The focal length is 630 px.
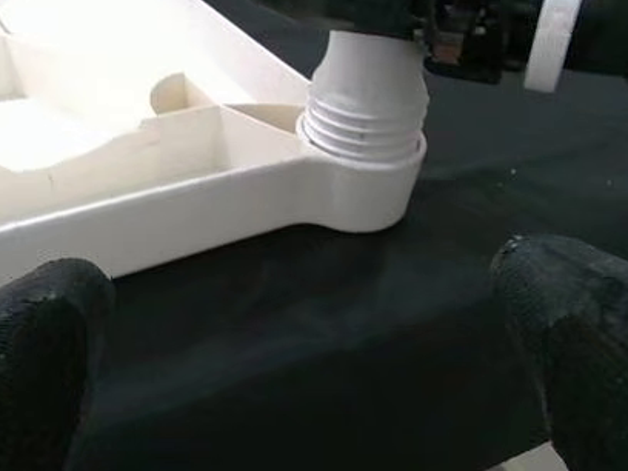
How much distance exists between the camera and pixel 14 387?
68 millimetres

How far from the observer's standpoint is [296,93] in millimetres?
298

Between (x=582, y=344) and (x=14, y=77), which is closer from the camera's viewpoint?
(x=582, y=344)

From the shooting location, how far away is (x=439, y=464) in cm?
26.6

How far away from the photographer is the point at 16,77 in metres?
0.325

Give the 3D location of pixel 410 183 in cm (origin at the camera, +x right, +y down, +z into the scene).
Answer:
(4.0, -2.2, 26.7)

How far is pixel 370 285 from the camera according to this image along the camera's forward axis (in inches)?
9.85

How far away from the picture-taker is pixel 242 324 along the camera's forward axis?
227 mm

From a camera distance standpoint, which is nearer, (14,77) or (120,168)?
(120,168)

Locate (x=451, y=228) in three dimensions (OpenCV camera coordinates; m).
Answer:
(0.060, -0.003, 0.285)

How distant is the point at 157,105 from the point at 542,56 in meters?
0.182

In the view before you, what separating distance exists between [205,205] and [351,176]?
0.201 feet

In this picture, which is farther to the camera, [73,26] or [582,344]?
[73,26]

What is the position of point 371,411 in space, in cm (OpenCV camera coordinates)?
(2.0, 6.3, 23.0)

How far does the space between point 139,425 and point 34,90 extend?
21.5cm

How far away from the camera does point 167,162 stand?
10.07 inches

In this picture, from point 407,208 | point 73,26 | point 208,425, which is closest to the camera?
point 208,425

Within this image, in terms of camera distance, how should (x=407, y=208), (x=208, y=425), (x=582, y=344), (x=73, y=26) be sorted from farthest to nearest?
(x=73, y=26) > (x=407, y=208) > (x=208, y=425) > (x=582, y=344)

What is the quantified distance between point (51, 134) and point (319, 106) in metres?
0.136

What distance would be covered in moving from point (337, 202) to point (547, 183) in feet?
0.424

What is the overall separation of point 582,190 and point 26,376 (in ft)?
1.023

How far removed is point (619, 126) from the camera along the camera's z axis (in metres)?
0.397

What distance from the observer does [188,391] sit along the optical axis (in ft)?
0.666
